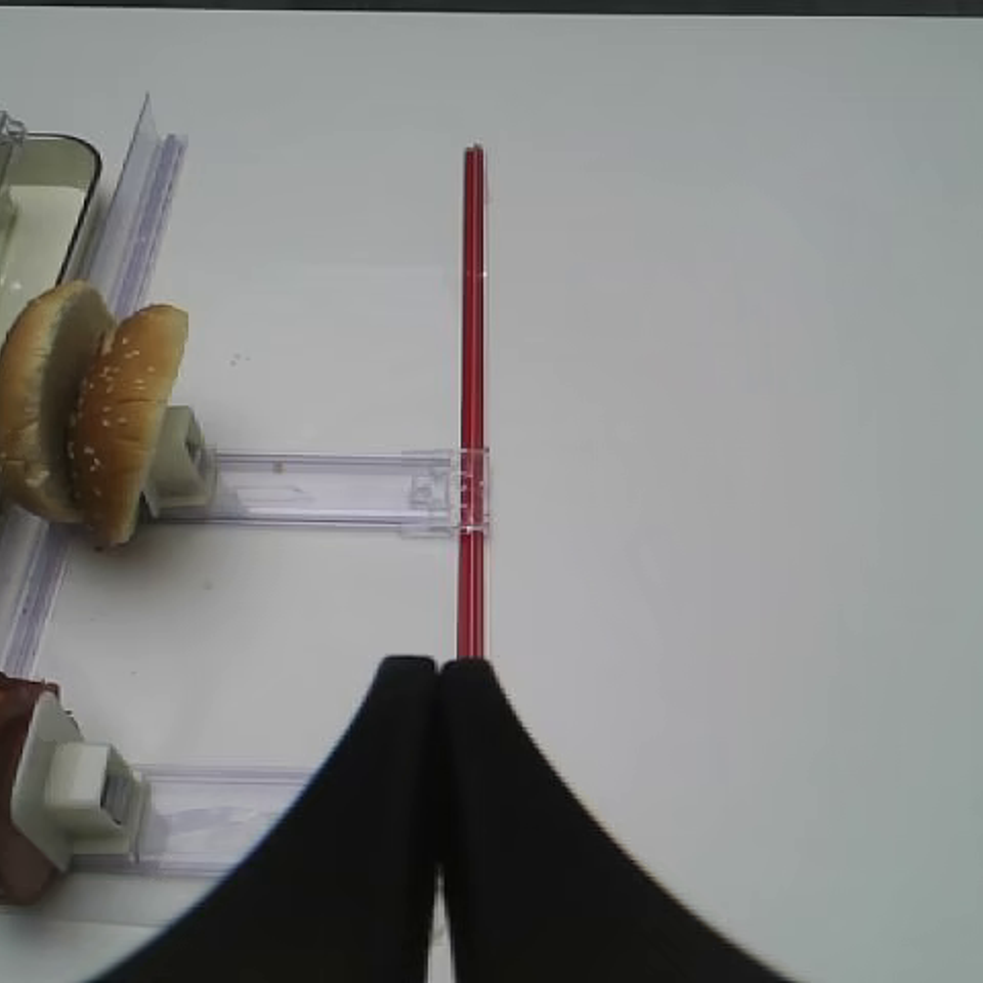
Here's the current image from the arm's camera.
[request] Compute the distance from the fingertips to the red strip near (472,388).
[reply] roughly 33.1 cm
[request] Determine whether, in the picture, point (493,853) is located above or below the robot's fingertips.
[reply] below
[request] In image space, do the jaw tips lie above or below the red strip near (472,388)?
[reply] below
